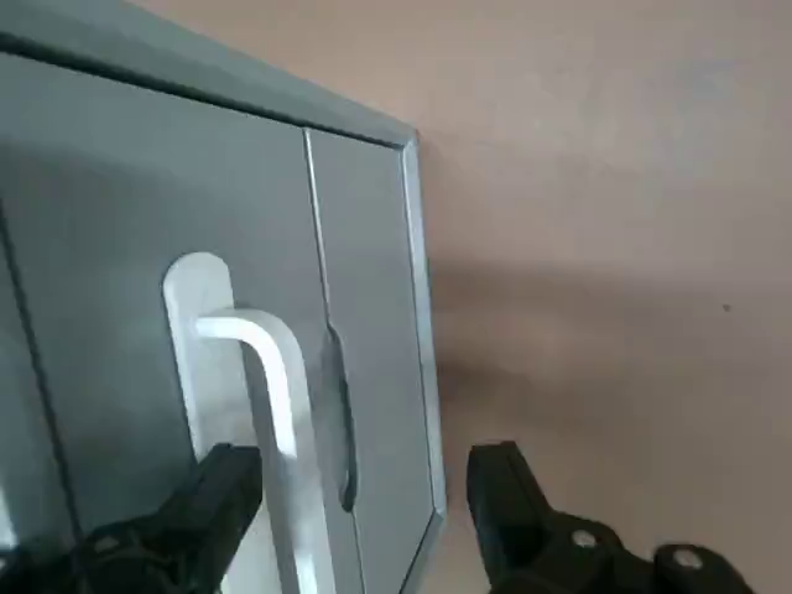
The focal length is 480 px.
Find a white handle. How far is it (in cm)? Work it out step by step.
Position in the image: (196, 287)
Edge pixels: (190, 437), (311, 414)
Apparent size = sqrt((311 - 190)^2 + (437 - 414)^2) = 123 px
Actual size ≈ 3.9 cm
Depth = focal length * actual size / apparent size = 480 * 3.9 / 123 = 15.2 cm
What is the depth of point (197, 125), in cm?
16.2
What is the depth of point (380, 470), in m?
0.313
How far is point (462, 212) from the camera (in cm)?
38.1
